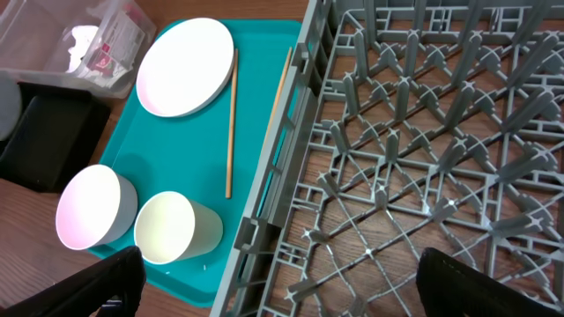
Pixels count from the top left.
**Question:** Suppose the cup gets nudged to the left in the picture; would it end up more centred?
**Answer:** no

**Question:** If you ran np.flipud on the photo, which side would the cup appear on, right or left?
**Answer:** left

